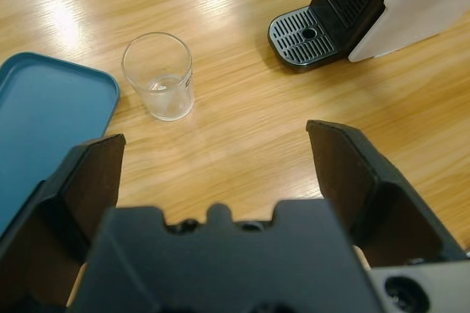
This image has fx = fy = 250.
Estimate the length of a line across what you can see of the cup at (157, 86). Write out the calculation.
Actual size ≈ 9.8 cm
Edge pixels: (155, 32), (159, 118)
Size in the image = √((159 - 155)² + (118 - 32)²) = 86 px
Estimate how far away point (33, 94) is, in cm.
33.6
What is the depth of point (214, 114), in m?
0.333
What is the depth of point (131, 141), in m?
0.323
